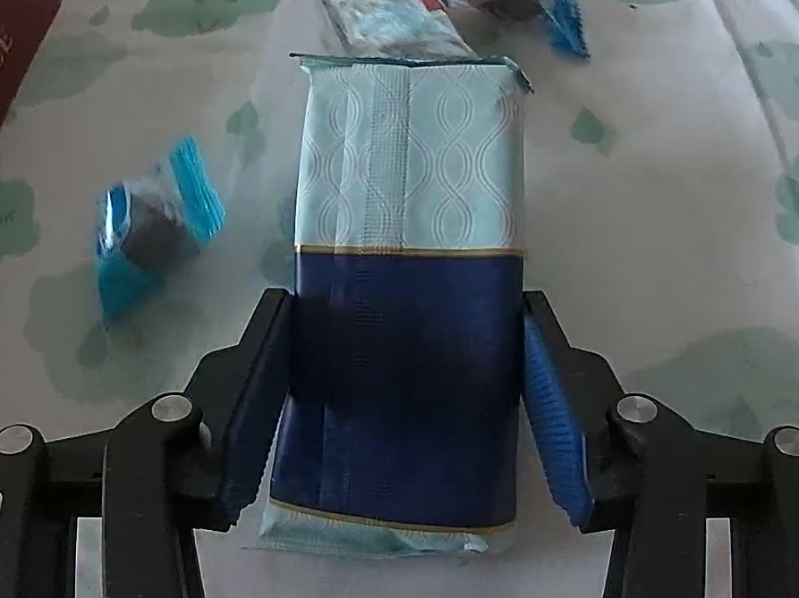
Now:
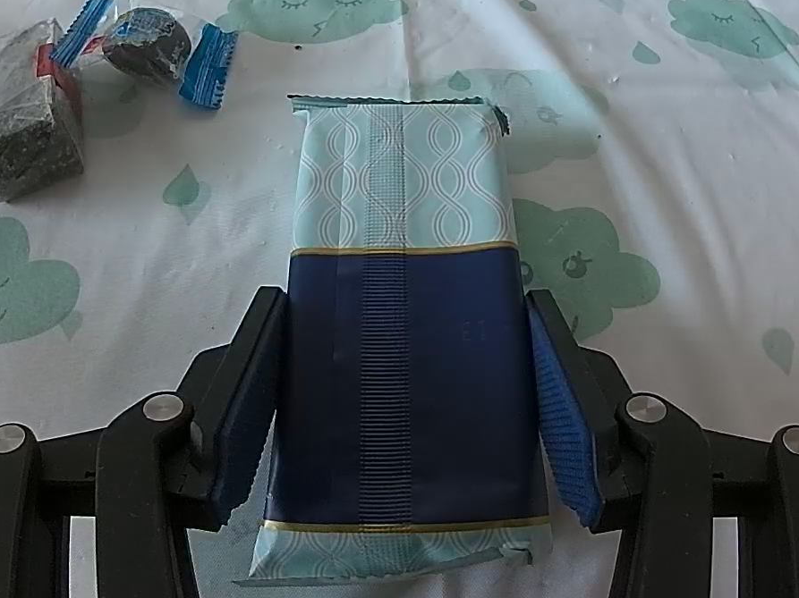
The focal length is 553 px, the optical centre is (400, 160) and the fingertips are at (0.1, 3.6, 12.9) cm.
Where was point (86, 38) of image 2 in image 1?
out of view
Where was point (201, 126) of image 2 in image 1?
[578, 73]
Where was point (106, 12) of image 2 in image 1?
out of view
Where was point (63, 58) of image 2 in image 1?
out of view
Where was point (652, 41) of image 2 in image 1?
out of view
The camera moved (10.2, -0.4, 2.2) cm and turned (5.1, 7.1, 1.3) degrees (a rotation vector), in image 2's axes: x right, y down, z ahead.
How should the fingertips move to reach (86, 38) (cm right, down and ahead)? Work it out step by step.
In image 1: out of view, so can't triangulate
Depth by eye ~ 16.5 cm
Right of the camera ~ -10.8 cm
Down from the camera ~ -4.2 cm
Offset = (right, down, depth) - fingertips = (-10.8, -4.2, 16.5) - (0.1, 3.6, 12.9) = (-10.9, -7.8, 3.6) cm
Would closing now pinch that exact spot? no
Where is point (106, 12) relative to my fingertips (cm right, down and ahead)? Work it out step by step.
In image 1: out of view, so can't triangulate
Depth by eye ~ 17.6 cm
Right of the camera ~ -10.7 cm
Down from the camera ~ -5.4 cm
Offset = (right, down, depth) - fingertips = (-10.7, -5.4, 17.6) - (0.1, 3.6, 12.9) = (-10.8, -9.0, 4.7) cm
Would closing now pinch that exact spot? no
